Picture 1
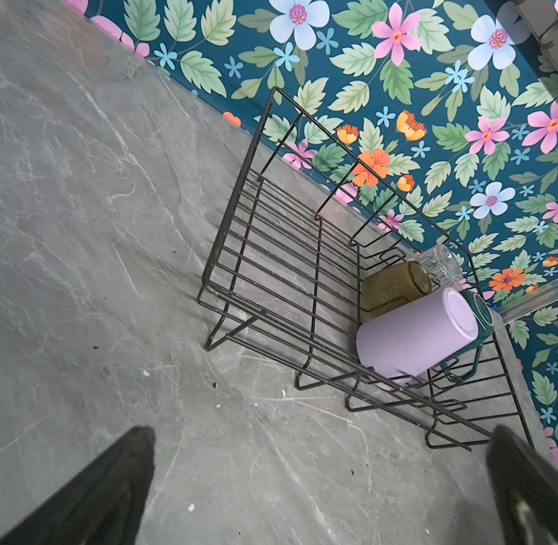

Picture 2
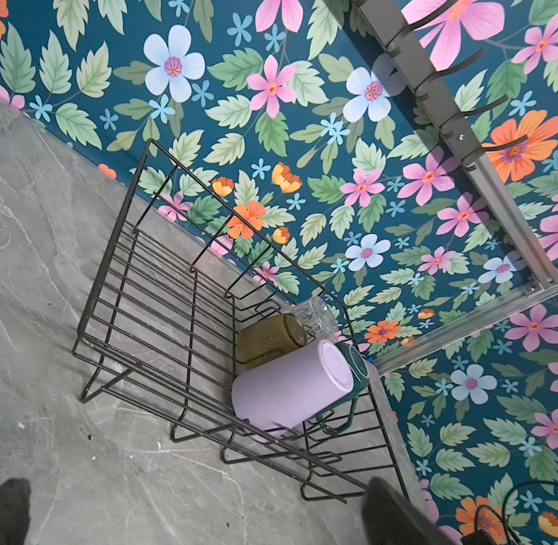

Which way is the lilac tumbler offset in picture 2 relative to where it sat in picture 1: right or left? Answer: left
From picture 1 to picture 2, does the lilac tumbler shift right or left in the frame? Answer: left
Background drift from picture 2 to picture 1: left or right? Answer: right
